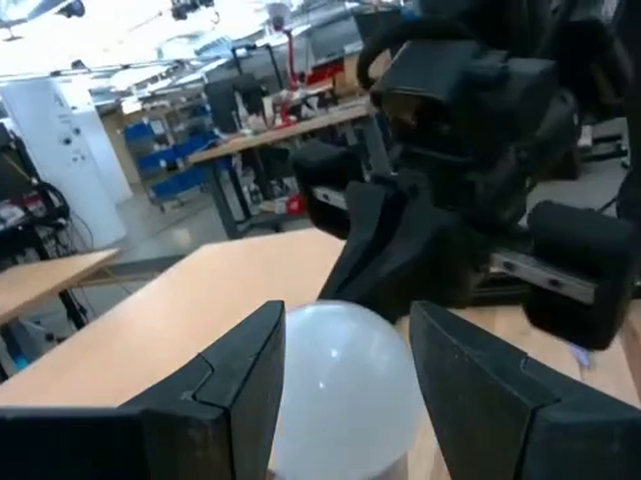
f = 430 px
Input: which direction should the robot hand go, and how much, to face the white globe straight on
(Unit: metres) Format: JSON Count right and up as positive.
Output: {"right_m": 0.002, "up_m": -0.033}
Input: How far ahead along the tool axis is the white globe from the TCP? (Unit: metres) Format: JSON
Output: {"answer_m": 0.006}
